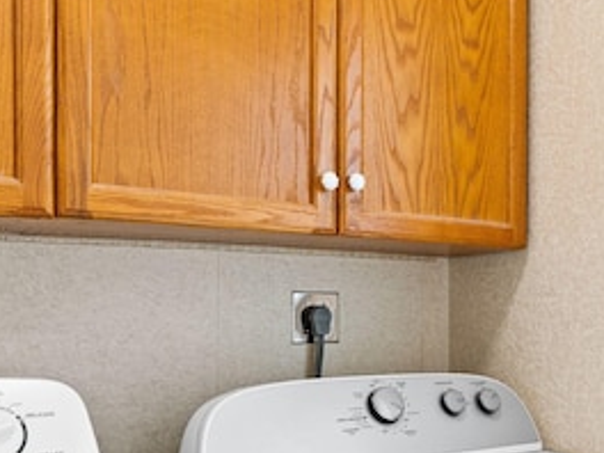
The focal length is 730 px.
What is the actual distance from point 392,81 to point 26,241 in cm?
74

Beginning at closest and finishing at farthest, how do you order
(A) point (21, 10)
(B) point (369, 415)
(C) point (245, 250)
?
(A) point (21, 10)
(B) point (369, 415)
(C) point (245, 250)

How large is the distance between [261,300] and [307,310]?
0.11 meters

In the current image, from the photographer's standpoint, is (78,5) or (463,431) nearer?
(78,5)

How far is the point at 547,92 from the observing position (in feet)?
5.13

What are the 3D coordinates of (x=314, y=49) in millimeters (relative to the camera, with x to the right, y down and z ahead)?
(30, -310, 1355)

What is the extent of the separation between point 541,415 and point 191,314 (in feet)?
2.54

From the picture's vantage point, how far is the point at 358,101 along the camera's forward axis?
4.51 feet

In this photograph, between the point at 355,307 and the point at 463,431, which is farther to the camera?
the point at 355,307

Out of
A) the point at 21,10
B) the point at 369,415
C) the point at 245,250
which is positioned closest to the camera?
the point at 21,10

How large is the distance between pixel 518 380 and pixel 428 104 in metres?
0.64

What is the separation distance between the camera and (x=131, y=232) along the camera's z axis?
1408 mm

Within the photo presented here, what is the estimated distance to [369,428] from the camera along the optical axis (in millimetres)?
1350

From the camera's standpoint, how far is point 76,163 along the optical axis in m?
1.16

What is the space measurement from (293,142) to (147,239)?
385 millimetres

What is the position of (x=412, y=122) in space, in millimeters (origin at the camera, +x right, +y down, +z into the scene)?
(221, -199, 1439)

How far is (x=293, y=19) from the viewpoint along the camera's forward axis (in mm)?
1345

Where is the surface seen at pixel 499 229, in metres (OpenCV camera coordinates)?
(0.42, 0.01, 1.53)

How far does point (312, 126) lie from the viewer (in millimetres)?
1335

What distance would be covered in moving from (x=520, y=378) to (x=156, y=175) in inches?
35.4

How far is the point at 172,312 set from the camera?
1535 mm

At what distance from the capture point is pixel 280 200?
1.30 meters

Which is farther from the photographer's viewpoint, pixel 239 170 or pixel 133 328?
pixel 133 328
